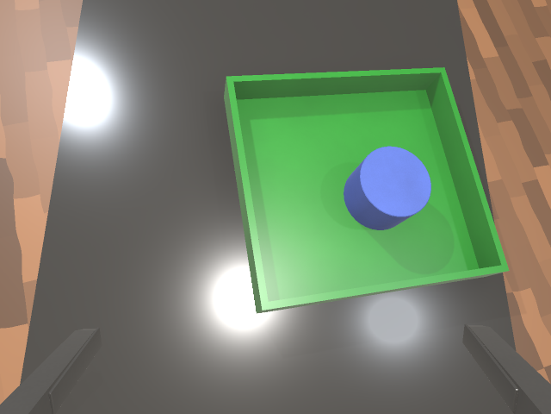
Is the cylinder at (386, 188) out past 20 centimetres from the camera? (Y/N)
Y
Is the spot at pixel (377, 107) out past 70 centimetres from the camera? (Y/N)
N
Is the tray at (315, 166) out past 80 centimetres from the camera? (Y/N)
N
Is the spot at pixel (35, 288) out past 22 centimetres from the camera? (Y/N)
Y
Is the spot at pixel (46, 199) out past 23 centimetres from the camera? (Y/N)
Y
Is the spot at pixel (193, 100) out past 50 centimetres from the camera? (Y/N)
N
